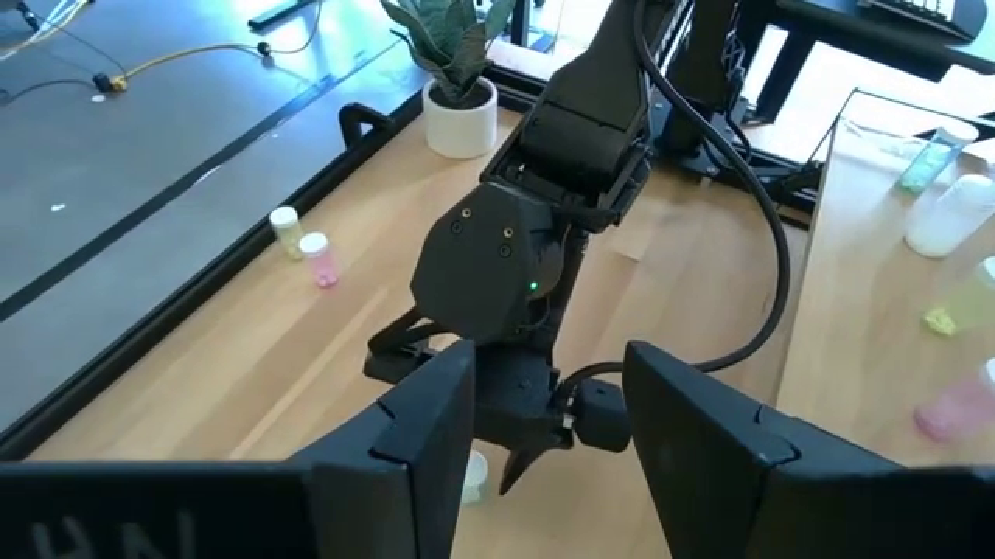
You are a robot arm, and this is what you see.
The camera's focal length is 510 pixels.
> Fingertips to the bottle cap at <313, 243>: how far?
44.7 cm.
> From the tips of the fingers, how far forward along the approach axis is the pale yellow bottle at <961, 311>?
22.1 cm.
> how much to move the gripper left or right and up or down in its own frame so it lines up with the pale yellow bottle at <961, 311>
Right by 30.6 cm and down by 7.9 cm.
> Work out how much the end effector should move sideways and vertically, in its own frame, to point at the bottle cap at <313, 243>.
Left by 20.1 cm and down by 7.8 cm.
